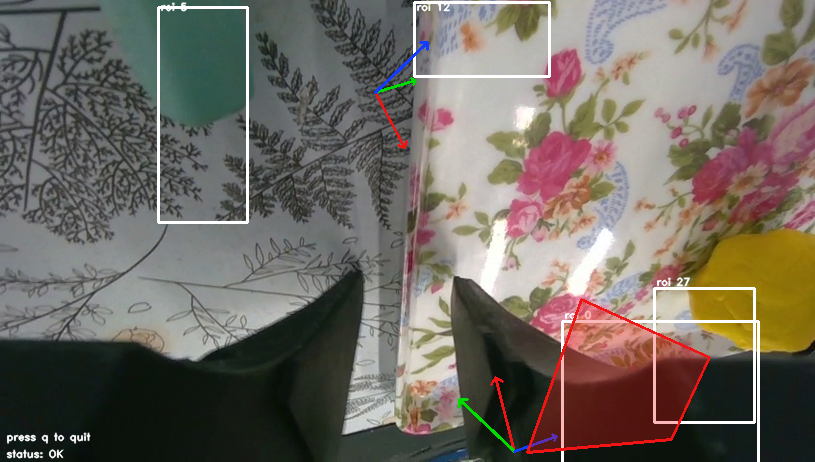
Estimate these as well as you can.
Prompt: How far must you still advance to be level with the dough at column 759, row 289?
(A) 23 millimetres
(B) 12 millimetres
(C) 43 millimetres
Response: (B) 12 millimetres

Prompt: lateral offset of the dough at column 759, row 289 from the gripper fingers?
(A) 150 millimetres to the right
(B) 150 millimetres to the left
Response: (A) 150 millimetres to the right

